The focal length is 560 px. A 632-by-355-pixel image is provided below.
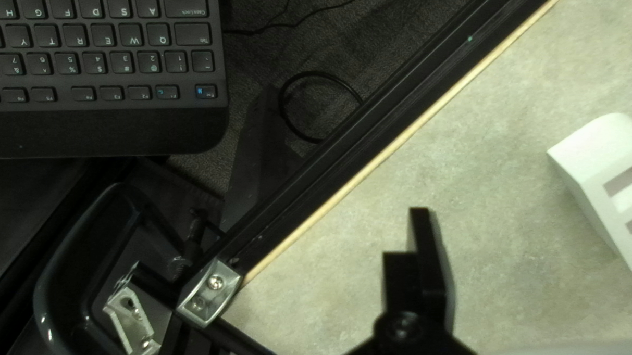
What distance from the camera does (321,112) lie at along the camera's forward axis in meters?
1.281

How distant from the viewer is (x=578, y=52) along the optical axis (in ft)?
0.853

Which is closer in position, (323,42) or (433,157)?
(433,157)

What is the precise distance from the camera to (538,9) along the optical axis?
0.254 meters

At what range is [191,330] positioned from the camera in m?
0.315

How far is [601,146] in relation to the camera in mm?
257

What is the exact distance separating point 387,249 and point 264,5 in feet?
3.227

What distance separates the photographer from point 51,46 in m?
0.454

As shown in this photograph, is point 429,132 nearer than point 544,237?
Yes

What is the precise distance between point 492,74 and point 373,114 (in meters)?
0.060

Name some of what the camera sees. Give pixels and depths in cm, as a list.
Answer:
- keyboard (32,36): 44.9 cm

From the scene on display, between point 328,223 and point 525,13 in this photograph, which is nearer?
point 525,13

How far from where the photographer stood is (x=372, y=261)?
0.306m

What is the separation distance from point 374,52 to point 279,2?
8.87 inches

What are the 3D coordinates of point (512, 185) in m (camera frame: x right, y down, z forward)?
(0.104, 0.004, 0.289)

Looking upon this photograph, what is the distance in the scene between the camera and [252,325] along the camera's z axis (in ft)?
1.056

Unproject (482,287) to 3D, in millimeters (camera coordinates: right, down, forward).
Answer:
(97, 64, 316)

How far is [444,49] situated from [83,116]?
326 millimetres
